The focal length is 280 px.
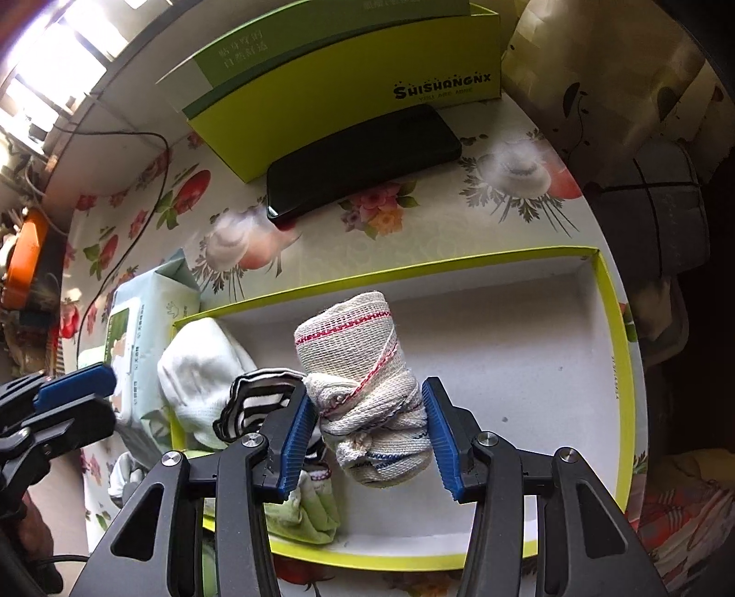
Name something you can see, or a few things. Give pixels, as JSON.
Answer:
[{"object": "shallow yellow-edged tray", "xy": [616, 349]}]

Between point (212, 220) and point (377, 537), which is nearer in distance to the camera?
point (377, 537)

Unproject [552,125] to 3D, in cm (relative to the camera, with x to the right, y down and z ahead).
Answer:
(18.7, -18.9, 19.3)

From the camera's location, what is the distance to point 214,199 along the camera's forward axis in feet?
0.84

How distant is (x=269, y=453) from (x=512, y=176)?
8.63 inches

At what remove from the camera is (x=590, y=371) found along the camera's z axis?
121 millimetres

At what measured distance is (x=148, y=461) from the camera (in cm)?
16.2

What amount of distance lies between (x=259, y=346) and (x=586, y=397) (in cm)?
20.7

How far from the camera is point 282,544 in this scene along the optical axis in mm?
121

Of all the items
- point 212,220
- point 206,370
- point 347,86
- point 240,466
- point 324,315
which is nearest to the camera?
point 240,466

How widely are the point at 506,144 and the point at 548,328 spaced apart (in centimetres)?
15.1

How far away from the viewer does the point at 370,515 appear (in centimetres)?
13.6

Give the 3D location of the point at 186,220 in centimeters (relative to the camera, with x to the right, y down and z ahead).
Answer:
(-20.7, -10.5, 26.4)

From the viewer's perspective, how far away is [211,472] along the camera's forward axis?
2.54 inches

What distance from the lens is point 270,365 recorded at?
17.9 centimetres

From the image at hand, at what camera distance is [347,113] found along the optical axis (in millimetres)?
200

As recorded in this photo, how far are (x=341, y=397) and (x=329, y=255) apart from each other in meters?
0.12

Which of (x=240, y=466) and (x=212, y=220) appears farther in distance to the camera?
(x=212, y=220)
